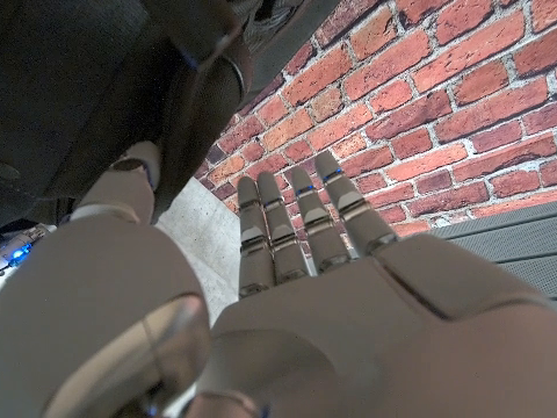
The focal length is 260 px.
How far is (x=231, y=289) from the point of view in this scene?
47.01 inches

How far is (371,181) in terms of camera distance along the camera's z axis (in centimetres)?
82.3

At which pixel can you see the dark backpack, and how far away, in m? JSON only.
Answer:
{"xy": [30, 94], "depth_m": 0.114}

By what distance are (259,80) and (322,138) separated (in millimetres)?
371

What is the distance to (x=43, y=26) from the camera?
10.3 cm

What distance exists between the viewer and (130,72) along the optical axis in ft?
0.398

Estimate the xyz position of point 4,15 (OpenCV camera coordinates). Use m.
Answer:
(-0.111, -0.072, 0.097)

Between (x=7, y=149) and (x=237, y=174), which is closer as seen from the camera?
(x=7, y=149)

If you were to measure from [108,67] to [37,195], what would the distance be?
0.086 meters

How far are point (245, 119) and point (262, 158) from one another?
5.43 inches

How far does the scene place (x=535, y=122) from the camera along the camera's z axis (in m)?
0.606

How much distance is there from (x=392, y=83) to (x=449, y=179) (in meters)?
0.302

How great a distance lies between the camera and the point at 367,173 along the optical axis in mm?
813

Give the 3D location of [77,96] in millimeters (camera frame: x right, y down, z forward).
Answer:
(-99, -50, 120)

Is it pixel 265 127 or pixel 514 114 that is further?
pixel 265 127

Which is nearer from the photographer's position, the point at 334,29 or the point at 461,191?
the point at 334,29

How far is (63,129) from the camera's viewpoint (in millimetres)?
126

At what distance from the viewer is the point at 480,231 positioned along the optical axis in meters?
1.374
